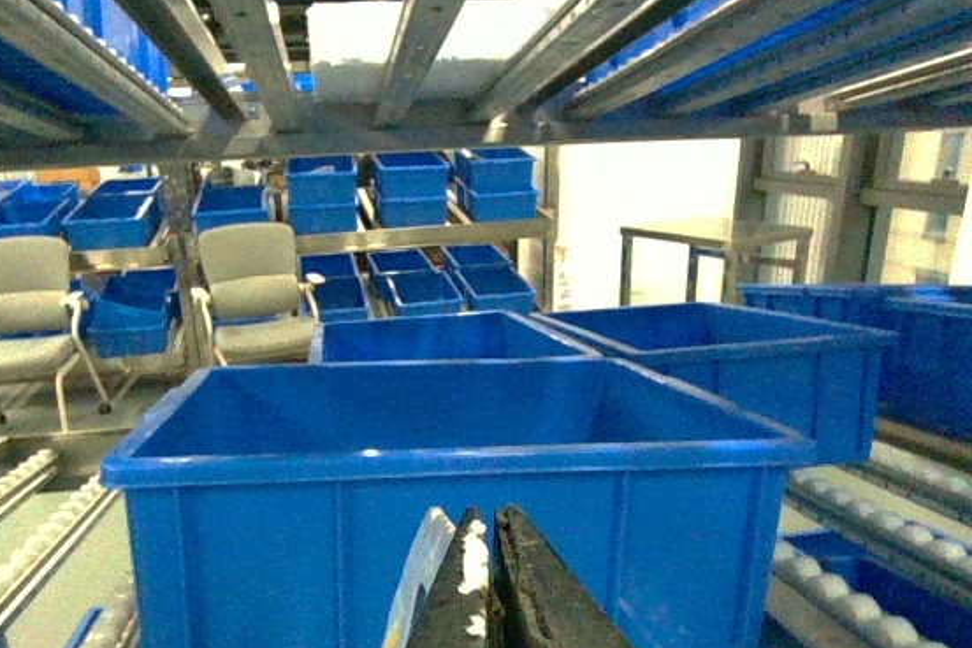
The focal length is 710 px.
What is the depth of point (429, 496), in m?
0.453
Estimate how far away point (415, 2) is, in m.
0.523
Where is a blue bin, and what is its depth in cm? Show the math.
Pixel: (802, 371)
Edge pixels: (590, 345), (876, 402)
Size in pixels = √((876 - 590)² + (402 - 345)²) = 292 px
Physical size ≈ 35.6 cm
Distance from the camera = focal length × physical size / size in pixels = 710 × 35.6 / 292 = 86.6 cm
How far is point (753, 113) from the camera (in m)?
1.110
